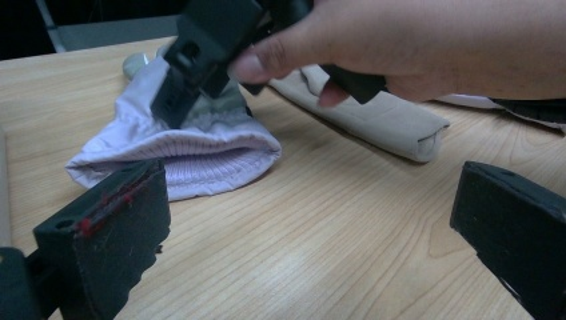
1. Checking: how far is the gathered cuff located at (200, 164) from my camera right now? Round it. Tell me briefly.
The camera is separated from the gathered cuff located at (200, 164) by 18cm.
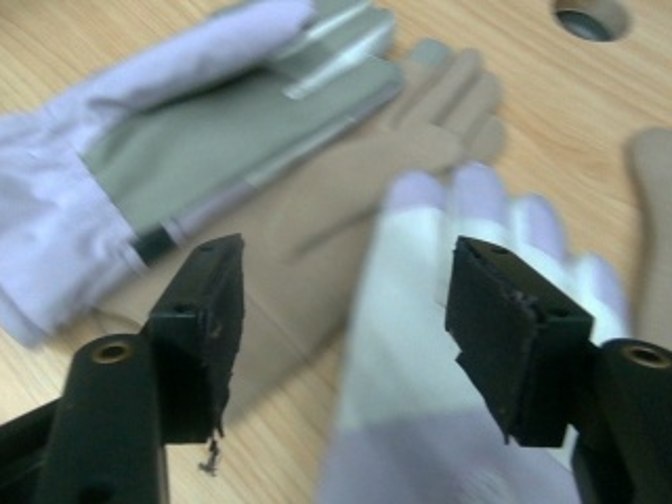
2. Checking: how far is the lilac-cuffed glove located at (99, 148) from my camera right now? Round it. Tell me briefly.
The camera is separated from the lilac-cuffed glove located at (99, 148) by 20cm.
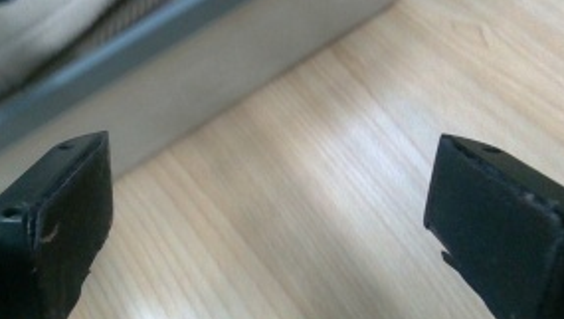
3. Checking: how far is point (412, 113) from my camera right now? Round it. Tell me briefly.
The camera is separated from point (412, 113) by 22cm.
